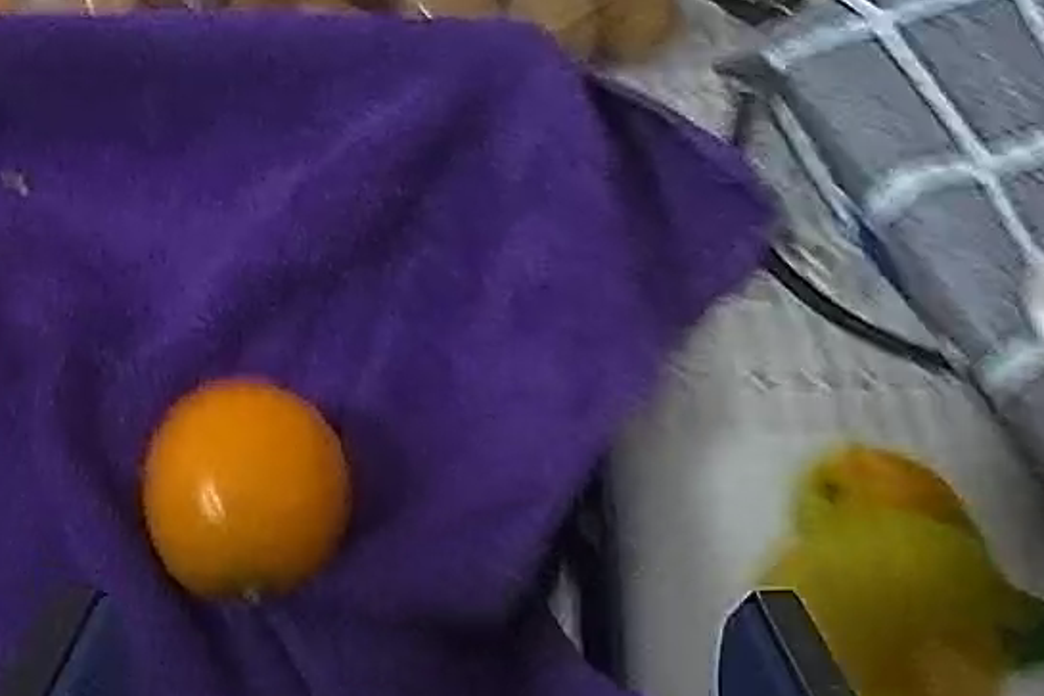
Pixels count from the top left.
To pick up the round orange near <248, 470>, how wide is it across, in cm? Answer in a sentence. From the image, the width of the round orange near <248, 470> is estimated at 3.3cm.
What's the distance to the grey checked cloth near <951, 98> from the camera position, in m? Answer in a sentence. The distance between the lens and the grey checked cloth near <951, 98> is 0.230m.
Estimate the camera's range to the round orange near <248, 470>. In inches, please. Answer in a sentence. From where the picture was taken, the round orange near <248, 470> is about 6.9in away.
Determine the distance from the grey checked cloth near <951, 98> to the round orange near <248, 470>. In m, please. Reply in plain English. Straight-line distance, the grey checked cloth near <951, 98> to the round orange near <248, 470>: 0.163m.
